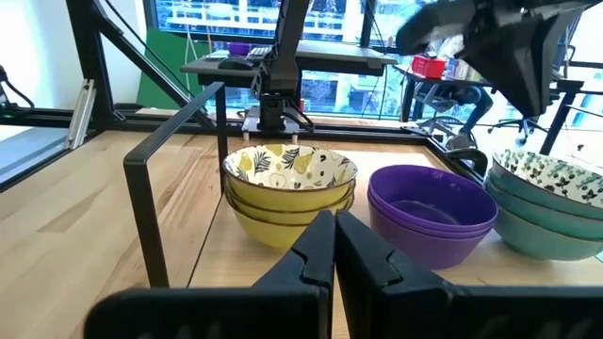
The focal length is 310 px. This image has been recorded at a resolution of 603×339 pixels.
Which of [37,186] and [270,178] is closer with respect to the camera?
[270,178]

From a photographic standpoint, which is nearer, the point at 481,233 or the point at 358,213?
the point at 481,233

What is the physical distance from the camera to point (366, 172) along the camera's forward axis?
54.6 centimetres

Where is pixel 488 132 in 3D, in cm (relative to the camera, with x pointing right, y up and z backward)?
(194.4, 40.7, -325.3)

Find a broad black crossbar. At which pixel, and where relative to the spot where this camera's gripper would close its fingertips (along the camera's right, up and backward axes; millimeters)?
[217, 306], offset (-21, 3, 75)

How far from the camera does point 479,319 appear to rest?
0.035 meters

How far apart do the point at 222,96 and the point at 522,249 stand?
0.339 m

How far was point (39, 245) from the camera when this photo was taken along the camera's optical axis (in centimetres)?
31.6

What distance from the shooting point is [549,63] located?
0.792 ft

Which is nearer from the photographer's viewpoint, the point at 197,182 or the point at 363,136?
the point at 197,182

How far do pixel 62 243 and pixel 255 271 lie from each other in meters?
0.221

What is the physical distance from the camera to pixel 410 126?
0.782 metres

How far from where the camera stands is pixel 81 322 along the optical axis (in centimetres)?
22.9

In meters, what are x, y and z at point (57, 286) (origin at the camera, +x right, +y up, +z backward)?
(-0.218, -0.101, -0.262)

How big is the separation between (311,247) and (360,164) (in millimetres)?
521

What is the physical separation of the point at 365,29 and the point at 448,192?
135.5 cm

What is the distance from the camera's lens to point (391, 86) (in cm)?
319.7

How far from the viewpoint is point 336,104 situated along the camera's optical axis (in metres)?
3.445
